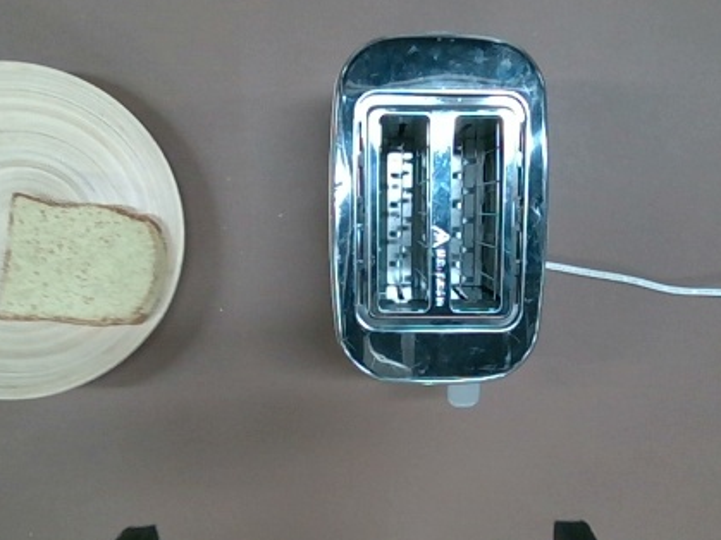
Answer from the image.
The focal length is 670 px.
Give me the width of the toast, please.
1. 157 millimeters 2. 72 millimeters
Answer:
1
What depth would a depth sensor at the camera report for the toast?
1. 630 millimeters 2. 340 millimeters
Answer:
1
